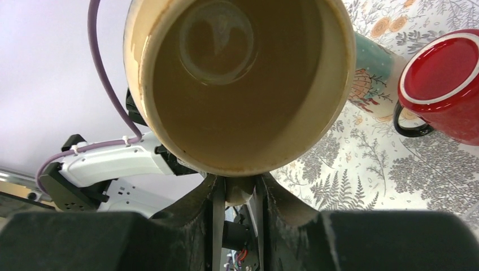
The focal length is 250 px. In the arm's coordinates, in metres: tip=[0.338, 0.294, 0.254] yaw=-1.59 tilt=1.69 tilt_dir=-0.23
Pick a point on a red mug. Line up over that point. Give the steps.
Red mug: pixel (438, 87)
Going straight down, the gripper lands at: (473, 264)
Gap right in the picture ≈ 0.096 m (as if seen from straight overhead; perspective puts the point's pixel left of the landing spot)
Gap up in the picture ≈ 0.092 m
Picture right, in the arm's axes = (cos(yaw), sin(yaw)) = (cos(-1.59), sin(-1.59)) = (-0.019, -1.000)
Picture up, in the arm's axes = (-sin(yaw), cos(yaw)) = (1.000, -0.019)
Move = gap right × picture right + gap up × picture up = 0.096 × (-0.019, -1.000) + 0.092 × (1.000, -0.019) = (0.090, -0.098) m
Goal = tip + move = (0.338, 0.294) + (0.090, -0.098) = (0.428, 0.196) m
Distance to move = √(0.090² + (-0.098)²) = 0.133 m
Lined up before moving (within 0.02 m)? 0.133 ≥ 0.02, so no
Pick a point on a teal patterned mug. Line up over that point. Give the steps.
Teal patterned mug: pixel (379, 64)
Going straight down, the gripper lands at: (473, 264)
Gap right in the picture ≈ 0.083 m (as if seen from straight overhead; perspective puts the point's pixel left of the landing spot)
Gap up in the picture ≈ 0.200 m
Picture right, in the arm's axes = (cos(yaw), sin(yaw)) = (cos(-1.59), sin(-1.59)) = (-0.019, -1.000)
Picture up, in the arm's axes = (-sin(yaw), cos(yaw)) = (1.000, -0.019)
Move = gap right × picture right + gap up × picture up = 0.083 × (-0.019, -1.000) + 0.200 × (1.000, -0.019) = (0.198, -0.087) m
Goal = tip + move = (0.338, 0.294) + (0.198, -0.087) = (0.536, 0.207) m
Distance to move = √(0.198² + (-0.087)²) = 0.216 m
Lined up before moving (within 0.02 m)? 0.216 ≥ 0.02, so no
